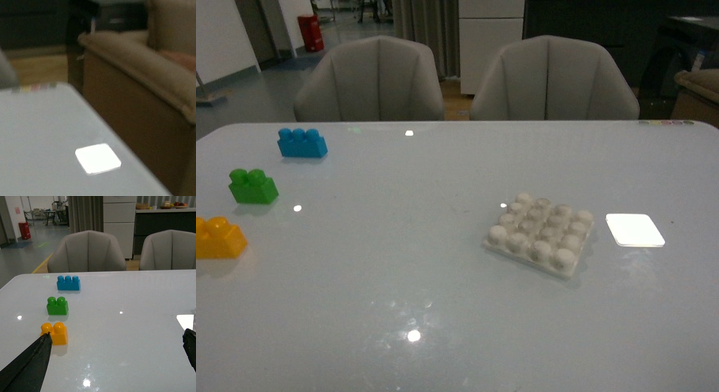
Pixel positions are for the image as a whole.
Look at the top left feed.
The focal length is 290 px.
Of point x=34, y=183 and the sofa at pixel x=191, y=90, the one with the larger depth is the sofa at pixel x=191, y=90.
Point x=9, y=85 is at a depth of 86.2 cm.
The depth of point x=179, y=97 is 113.3 cm.
Relative to the camera, point x=191, y=159 sits at a depth of 111.5 cm.
The estimated depth of point x=97, y=151 from the camera is 60.7 cm.
The range from the camera to point x=154, y=58 is 135.7 cm.
From the sofa at pixel x=191, y=90 to point x=34, y=183 it is 78.8 cm.
Looking through the camera, point x=15, y=142 is about 61.4 cm away.
